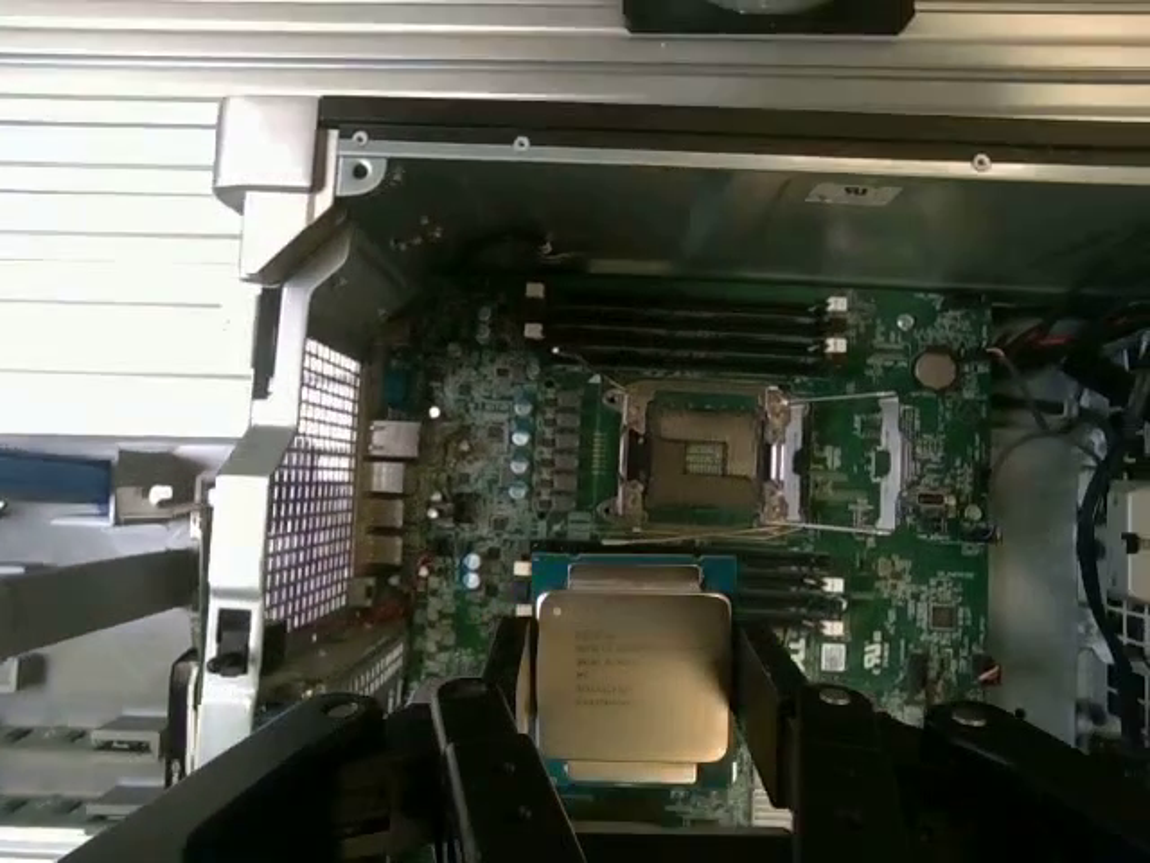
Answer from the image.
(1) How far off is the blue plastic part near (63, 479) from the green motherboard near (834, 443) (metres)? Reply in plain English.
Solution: ~0.367m
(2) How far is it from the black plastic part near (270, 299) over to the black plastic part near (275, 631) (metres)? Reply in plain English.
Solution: About 0.108m, straight-line.
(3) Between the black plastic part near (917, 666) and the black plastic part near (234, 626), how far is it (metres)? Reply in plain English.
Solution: About 0.310m.
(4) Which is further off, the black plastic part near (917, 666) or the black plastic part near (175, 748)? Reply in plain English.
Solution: The black plastic part near (917, 666), it's more distant.
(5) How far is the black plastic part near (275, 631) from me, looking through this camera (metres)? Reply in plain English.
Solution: That's 0.225m.
